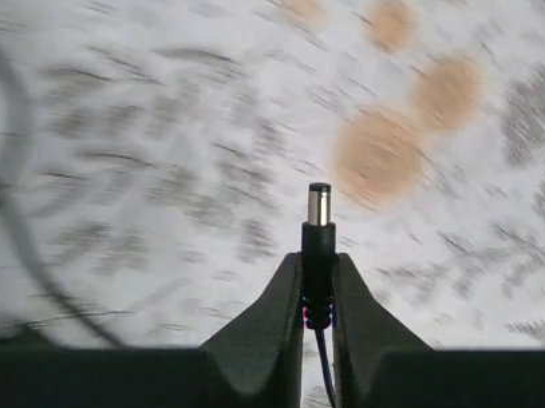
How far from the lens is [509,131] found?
9.73 inches

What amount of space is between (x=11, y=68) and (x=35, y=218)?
53mm

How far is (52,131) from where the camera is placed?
0.211 metres

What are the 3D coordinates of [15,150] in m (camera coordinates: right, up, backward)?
(-0.089, 0.019, -0.210)

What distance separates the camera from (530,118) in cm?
24.8

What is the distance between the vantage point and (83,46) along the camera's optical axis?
0.679 feet

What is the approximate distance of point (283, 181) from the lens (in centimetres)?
23.2

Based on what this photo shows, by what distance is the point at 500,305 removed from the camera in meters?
0.265

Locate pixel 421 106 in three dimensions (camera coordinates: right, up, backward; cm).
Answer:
(6.3, 4.1, -23.6)

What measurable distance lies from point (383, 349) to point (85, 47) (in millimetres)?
167

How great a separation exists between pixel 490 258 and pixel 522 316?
0.121 ft

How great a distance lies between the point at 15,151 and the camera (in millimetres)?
210

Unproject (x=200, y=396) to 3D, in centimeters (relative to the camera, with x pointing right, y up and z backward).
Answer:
(-0.4, -1.1, -3.5)

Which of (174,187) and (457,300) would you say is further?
(457,300)

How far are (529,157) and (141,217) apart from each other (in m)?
0.171

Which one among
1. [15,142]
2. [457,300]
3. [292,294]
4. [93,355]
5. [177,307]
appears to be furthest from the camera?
[457,300]

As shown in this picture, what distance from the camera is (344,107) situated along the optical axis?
0.755 feet

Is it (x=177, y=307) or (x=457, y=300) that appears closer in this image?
(x=177, y=307)

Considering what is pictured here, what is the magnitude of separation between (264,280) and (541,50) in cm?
15.7

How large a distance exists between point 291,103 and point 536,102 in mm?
113

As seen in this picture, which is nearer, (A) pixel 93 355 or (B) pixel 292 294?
(A) pixel 93 355

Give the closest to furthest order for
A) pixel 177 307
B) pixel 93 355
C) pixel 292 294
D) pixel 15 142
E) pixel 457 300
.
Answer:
pixel 93 355 → pixel 292 294 → pixel 15 142 → pixel 177 307 → pixel 457 300

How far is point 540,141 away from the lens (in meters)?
0.251
